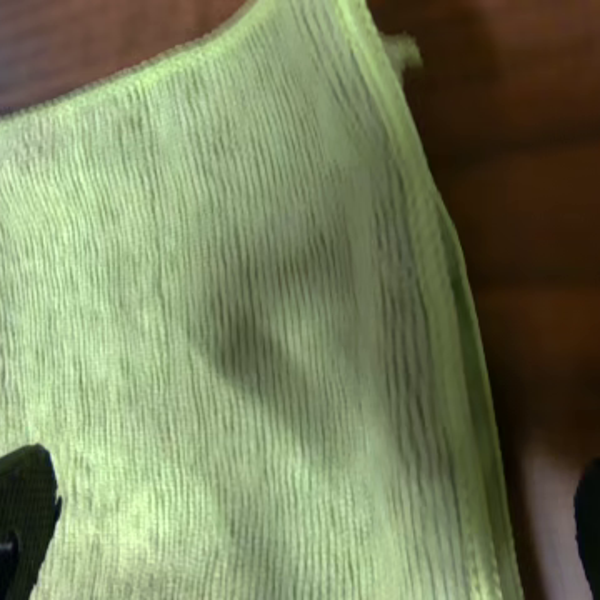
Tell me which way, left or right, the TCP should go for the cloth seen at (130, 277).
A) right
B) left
B) left
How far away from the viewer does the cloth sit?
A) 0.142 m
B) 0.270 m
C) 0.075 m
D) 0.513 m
A) 0.142 m
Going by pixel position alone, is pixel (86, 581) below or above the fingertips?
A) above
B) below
B) below
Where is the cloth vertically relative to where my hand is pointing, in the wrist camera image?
0.017 m up.
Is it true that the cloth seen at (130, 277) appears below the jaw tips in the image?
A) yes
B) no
B) no
